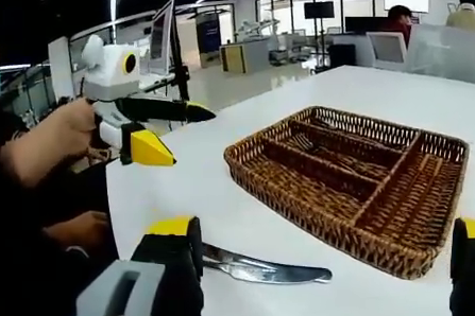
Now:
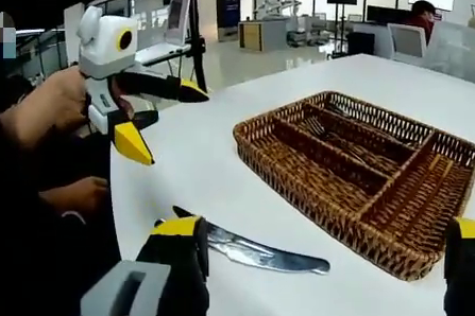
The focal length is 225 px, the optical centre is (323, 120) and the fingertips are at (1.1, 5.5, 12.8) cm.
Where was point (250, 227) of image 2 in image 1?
[250, 246]
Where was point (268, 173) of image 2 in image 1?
[261, 192]
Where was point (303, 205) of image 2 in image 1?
[298, 218]
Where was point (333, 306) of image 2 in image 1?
[338, 312]
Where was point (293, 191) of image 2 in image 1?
[288, 206]
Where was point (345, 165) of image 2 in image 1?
[336, 176]
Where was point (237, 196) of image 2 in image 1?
[234, 217]
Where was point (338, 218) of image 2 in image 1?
[333, 227]
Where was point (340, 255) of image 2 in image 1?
[340, 262]
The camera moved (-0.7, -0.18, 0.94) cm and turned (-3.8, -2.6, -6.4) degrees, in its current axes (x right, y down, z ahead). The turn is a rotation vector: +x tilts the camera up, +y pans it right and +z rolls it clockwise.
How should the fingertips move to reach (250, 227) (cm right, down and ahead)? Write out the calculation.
In image 1: (250, 246)
Lens distortion: too large to triangulate
Estimated depth ≈ 24.0 cm
Right of the camera ≈ -8.9 cm
Down from the camera ≈ 13.1 cm
Offset = (right, down, depth) - fingertips = (-8.9, 13.1, 24.0) - (1.1, 5.5, 12.8) = (-10.0, 7.6, 11.2) cm
Between the fingers? no
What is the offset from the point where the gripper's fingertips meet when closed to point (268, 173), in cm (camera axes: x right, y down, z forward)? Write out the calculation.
In image 1: (261, 192)
Lens distortion: small
With the camera's turn undone = (261, 192) rotated by (3.8, 2.6, 6.4) degrees = (266, 169)
Parallax in y = 169 - 173 = -4 px, too small to triangulate
Estimated depth ≈ 30.2 cm
Right of the camera ≈ -7.8 cm
Down from the camera ≈ 7.5 cm
Offset = (right, down, depth) - fingertips = (-7.8, 7.5, 30.2) - (1.1, 5.5, 12.8) = (-8.9, 2.0, 17.4) cm
Between the fingers? no
